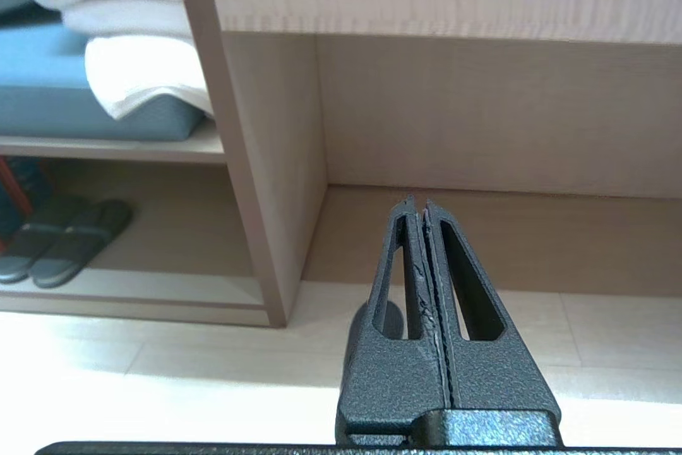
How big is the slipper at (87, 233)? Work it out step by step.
Actual size ≈ 26.1 cm
Edges: (35, 284), (122, 201)
Apparent size = √((122 - 35)² + (284 - 201)²) = 120 px
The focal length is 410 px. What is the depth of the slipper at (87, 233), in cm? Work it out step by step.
Distance = focal length × actual size / apparent size = 410 × 26.1 / 120 = 89.2 cm
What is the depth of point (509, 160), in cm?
115.6
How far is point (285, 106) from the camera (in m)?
0.768
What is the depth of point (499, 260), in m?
1.017
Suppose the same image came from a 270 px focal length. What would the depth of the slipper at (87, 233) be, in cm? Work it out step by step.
Distance = focal length × actual size / apparent size = 270 × 26.1 / 120 = 58.7 cm
